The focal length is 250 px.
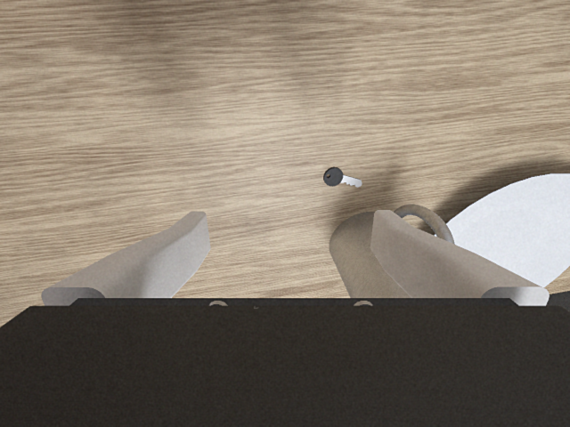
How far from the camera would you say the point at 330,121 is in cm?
20.8

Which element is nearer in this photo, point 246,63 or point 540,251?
point 246,63

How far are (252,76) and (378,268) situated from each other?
0.582ft

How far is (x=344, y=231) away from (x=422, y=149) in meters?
0.11

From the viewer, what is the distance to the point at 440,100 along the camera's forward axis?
0.21 metres

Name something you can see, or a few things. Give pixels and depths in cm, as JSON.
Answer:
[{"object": "plate", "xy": [521, 228], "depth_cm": 30.8}, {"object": "key", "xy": [339, 178], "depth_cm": 23.4}]

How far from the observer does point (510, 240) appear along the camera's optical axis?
318 mm

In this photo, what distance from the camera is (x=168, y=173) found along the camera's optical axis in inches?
8.28

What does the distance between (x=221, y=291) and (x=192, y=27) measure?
0.824 ft

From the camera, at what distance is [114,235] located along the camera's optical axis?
0.767ft

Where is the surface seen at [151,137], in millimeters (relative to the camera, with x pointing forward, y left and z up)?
(194, 103, 59)

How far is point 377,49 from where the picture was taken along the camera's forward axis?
18.5 cm

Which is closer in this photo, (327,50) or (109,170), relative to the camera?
(327,50)

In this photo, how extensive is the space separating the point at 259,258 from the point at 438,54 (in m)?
0.24

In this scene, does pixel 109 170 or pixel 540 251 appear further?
pixel 540 251

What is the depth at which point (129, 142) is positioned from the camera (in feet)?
0.63

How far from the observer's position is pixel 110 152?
195mm

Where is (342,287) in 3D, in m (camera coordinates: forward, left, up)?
(0.324, -0.075, -0.097)
